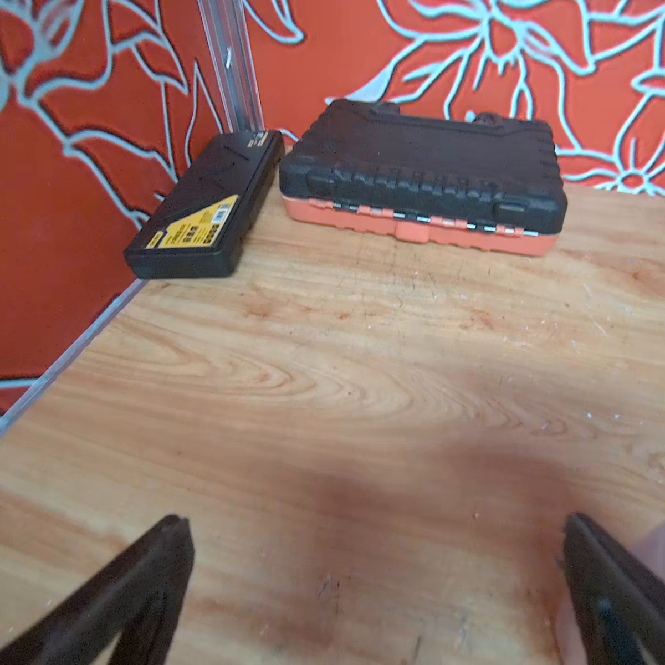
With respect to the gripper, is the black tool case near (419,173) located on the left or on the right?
Right
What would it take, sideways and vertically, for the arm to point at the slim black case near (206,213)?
Left: 16.0 cm, up: 1.5 cm
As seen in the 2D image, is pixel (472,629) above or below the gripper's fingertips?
Below
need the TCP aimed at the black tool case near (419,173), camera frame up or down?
Up
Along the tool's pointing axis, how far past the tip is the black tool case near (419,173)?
30.0 cm
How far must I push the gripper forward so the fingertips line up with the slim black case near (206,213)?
29.5 cm
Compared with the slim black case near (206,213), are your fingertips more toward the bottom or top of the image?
Bottom
